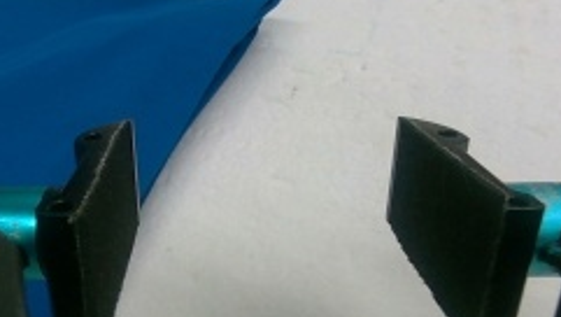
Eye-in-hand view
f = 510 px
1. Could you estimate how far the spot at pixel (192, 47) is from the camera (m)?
Roughly 0.204m.
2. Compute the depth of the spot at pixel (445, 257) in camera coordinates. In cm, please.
About 9.0cm from the camera.
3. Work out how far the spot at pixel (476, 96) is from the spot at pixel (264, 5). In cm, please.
About 9.2cm.
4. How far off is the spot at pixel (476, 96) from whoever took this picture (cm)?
It's roughly 19.3cm from the lens.
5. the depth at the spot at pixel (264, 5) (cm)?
Approximately 21.8cm.
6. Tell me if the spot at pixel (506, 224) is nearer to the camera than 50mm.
no
